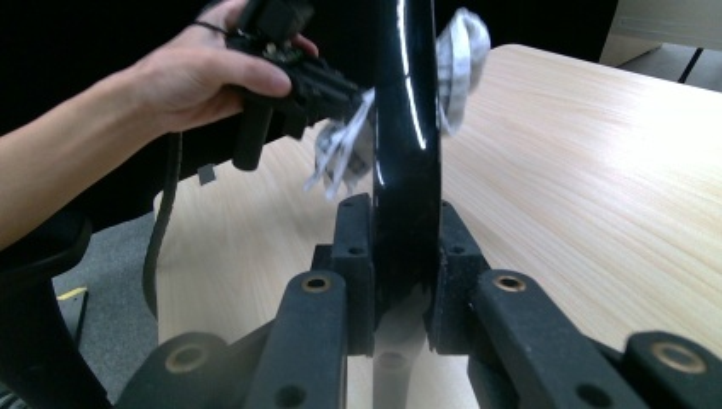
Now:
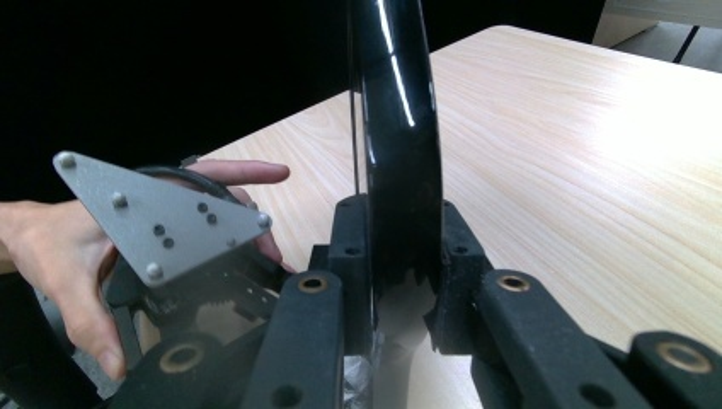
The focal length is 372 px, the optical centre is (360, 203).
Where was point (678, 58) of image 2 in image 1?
[683, 78]
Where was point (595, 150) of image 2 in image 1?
[607, 167]
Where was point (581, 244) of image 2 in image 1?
[596, 257]
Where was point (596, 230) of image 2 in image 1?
[611, 245]
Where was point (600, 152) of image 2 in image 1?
[612, 169]
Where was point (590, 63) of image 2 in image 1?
[600, 83]
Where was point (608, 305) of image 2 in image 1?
[624, 318]
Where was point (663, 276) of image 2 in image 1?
[678, 291]
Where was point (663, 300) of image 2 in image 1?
[679, 314]
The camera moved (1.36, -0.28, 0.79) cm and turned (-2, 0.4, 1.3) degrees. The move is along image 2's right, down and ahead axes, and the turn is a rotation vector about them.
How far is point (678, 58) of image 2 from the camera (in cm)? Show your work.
Same point in image 1: (683, 78)
Lens distortion: small
Corrected for the turn = (683, 78) rotated by (2, -0.4, -1.3) degrees = (679, 57)
Disparity in x = 679 - 678 = 1 px, too small to triangulate
Estimated depth ≈ 152.6 cm
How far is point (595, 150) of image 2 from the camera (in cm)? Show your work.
Same point in image 1: (607, 167)
Lens distortion: small
Corrected for the turn = (607, 167) rotated by (2, -0.4, -1.3) degrees = (603, 148)
Disparity in x = 603 - 595 = 8 px, too small to triangulate
Estimated depth ≈ 33.7 cm
